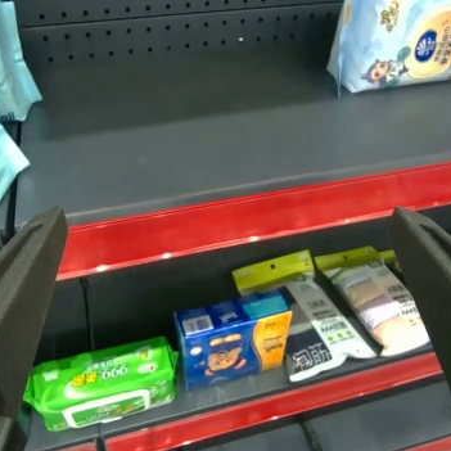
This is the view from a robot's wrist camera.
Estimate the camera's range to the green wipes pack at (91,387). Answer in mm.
560 mm.
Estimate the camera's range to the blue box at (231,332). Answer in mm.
577 mm.
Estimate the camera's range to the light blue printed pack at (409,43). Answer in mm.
451 mm.
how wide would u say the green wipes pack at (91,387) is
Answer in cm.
9.4 cm.
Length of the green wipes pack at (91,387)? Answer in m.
0.194 m.
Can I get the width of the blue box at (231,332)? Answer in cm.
15.9 cm.
